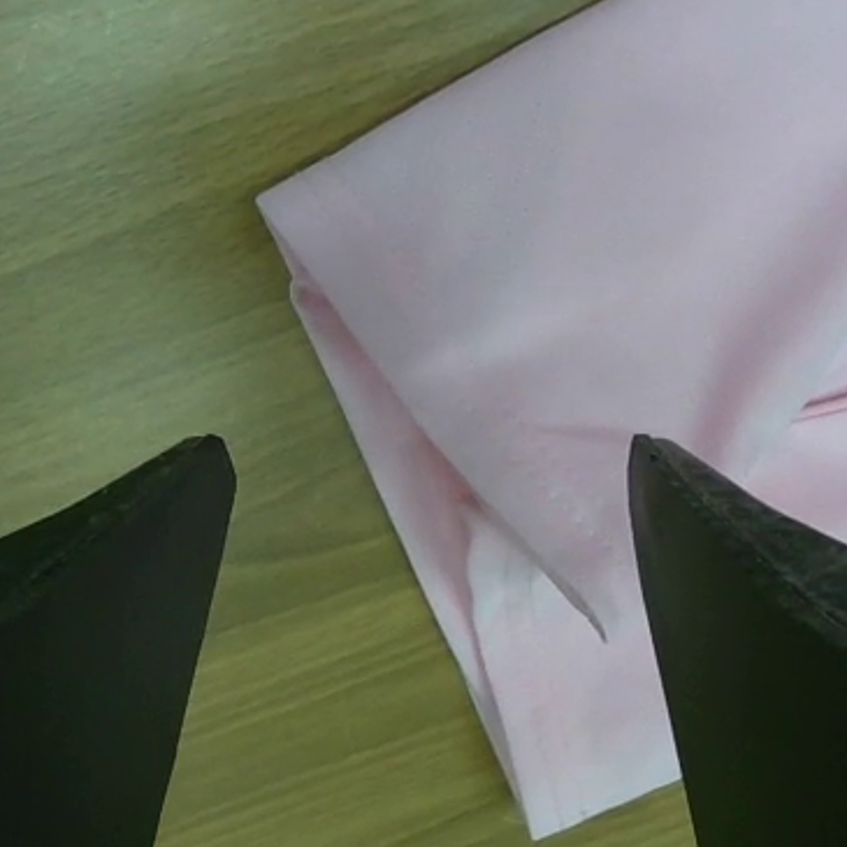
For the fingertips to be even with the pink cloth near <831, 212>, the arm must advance 0.073m.
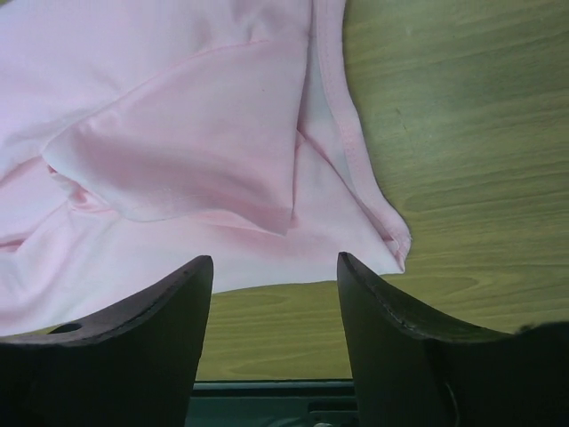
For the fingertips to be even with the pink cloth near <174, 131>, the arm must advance 0.108m.
